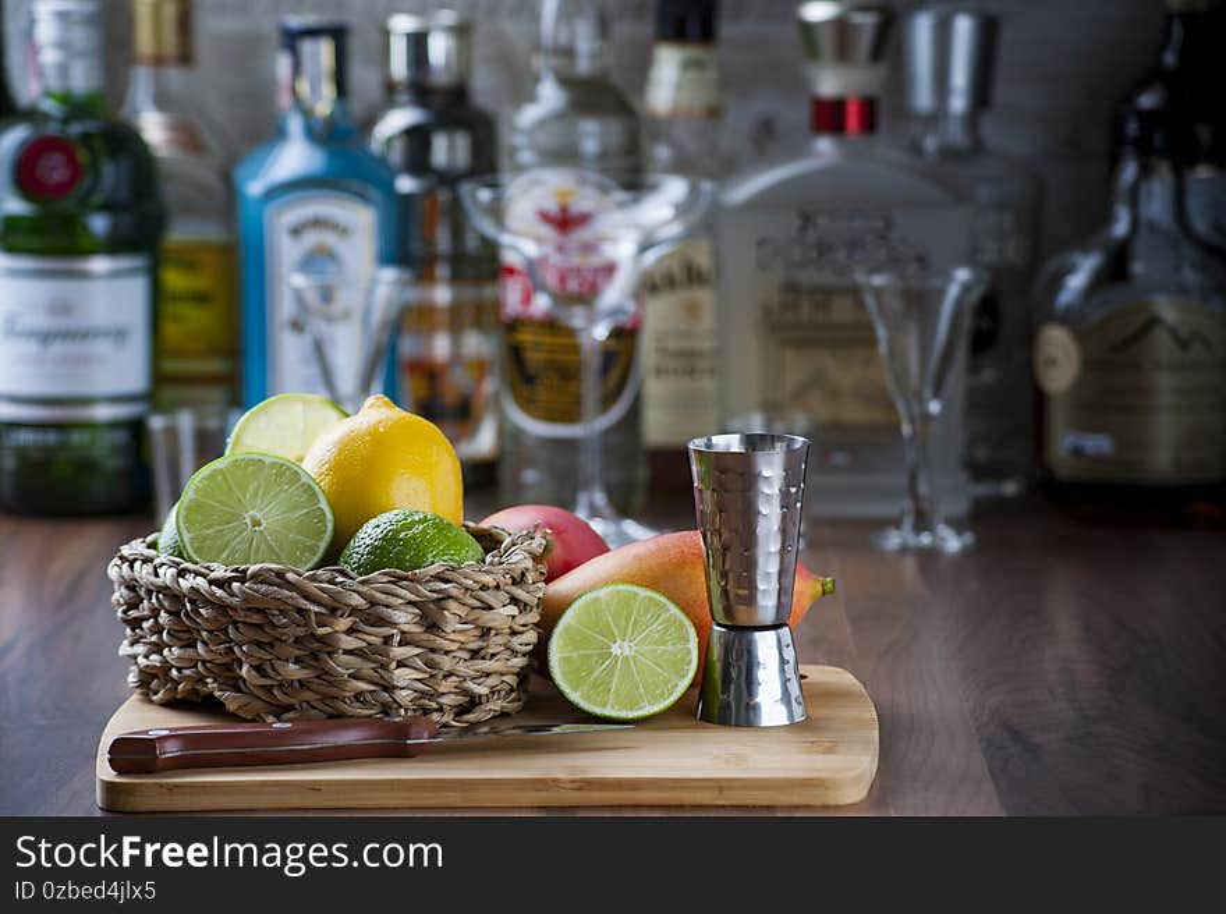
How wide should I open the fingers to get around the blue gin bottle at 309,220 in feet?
0.3 ft.
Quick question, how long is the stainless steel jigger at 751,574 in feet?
0.4 ft.
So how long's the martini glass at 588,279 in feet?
0.6 ft.
